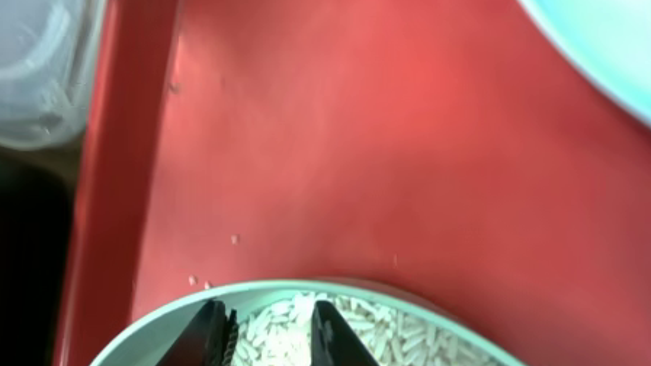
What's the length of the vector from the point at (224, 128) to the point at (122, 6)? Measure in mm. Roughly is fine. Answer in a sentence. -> The segment joining the point at (224, 128) and the point at (122, 6) has a length of 45 mm.
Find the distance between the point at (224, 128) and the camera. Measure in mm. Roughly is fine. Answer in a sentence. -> The point at (224, 128) has a depth from the camera of 134 mm.
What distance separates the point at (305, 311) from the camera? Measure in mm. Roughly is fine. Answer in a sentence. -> The point at (305, 311) has a depth from the camera of 118 mm.
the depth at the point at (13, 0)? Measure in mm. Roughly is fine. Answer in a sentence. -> The distance from the camera to the point at (13, 0) is 107 mm.
